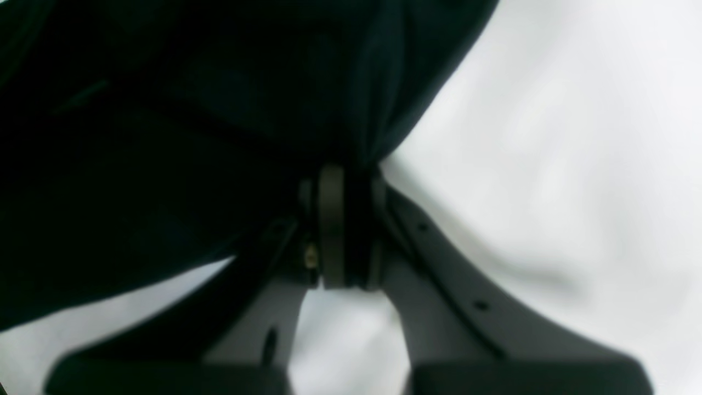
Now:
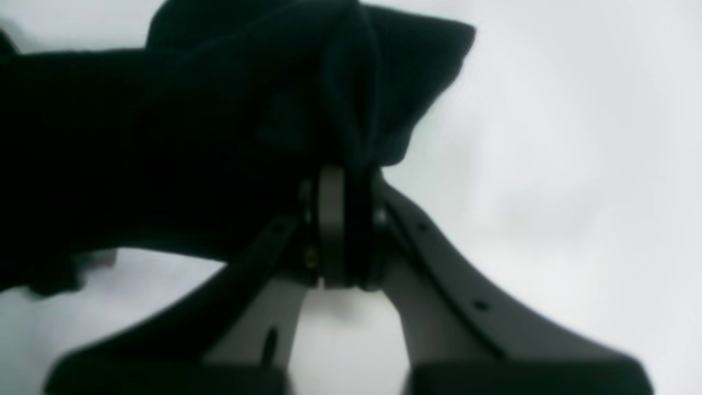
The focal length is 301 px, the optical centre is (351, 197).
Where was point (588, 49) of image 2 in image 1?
out of view
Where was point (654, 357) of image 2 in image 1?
out of view
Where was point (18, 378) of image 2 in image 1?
out of view
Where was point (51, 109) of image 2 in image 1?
hidden
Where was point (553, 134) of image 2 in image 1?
out of view
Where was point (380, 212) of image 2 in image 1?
on the gripper
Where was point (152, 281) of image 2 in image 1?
out of view
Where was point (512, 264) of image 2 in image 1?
out of view
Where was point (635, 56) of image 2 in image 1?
out of view
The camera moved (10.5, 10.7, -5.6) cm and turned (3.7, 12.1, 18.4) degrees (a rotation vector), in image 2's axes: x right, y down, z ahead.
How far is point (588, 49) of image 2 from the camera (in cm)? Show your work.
Same point in image 1: out of view, so can't triangulate
Estimated depth ≈ 17.3 cm
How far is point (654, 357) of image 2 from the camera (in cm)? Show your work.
Same point in image 1: out of view, so can't triangulate
Estimated depth ≈ 15.9 cm
